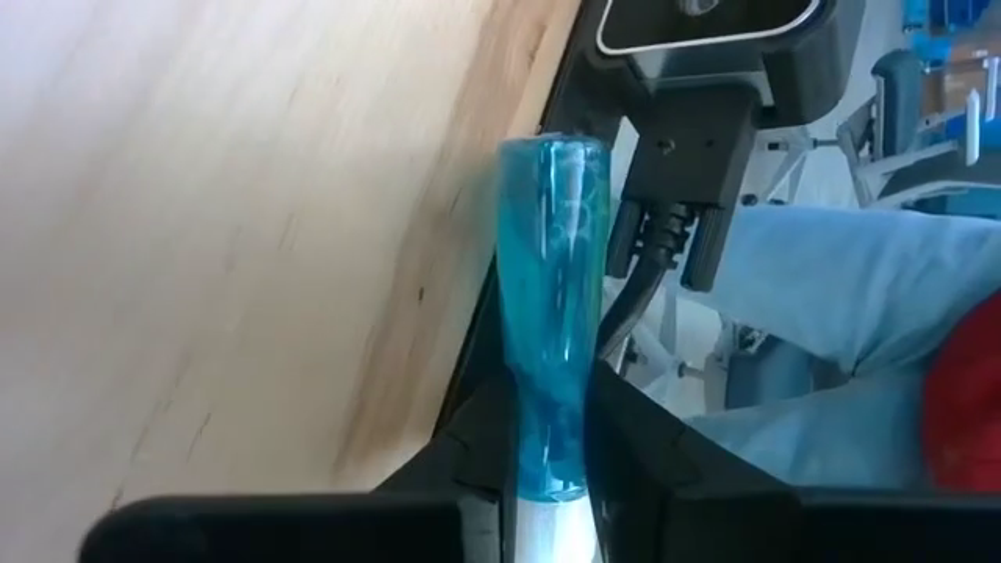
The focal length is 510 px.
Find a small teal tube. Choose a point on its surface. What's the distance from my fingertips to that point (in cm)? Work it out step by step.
Where the fingertips would meet: pixel (550, 375), depth ≈ 11.0 cm
Small teal tube: pixel (554, 164), depth ≈ 7.7 cm
Forward = object depth - fingertip depth = 7.7 - 11.0 = -3.3 cm
Right of the fingertips ≈ -0.2 cm
Down from the fingertips ≈ -3.8 cm
Total distance = √(forward² + right² + down²) = √((-3.3)² + (-0.2)² + (-3.8)²) = 5.0 cm
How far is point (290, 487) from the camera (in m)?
0.080
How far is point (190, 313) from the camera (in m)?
0.066
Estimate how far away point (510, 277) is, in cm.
8.5
